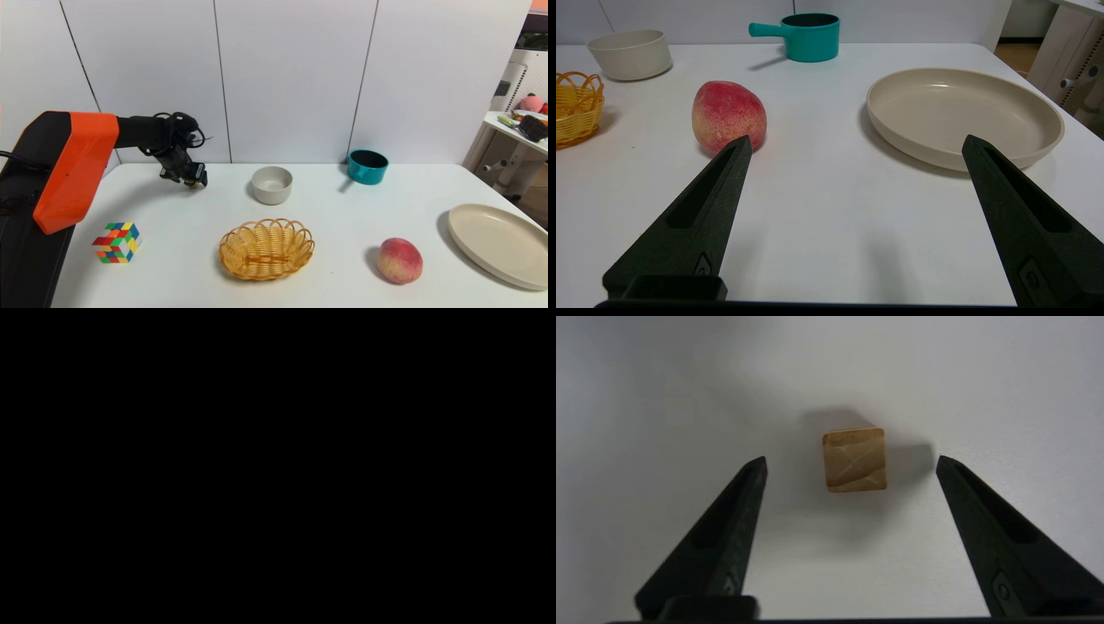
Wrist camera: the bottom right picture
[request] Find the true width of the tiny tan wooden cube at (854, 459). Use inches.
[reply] Around 1.0 inches, I'd say.
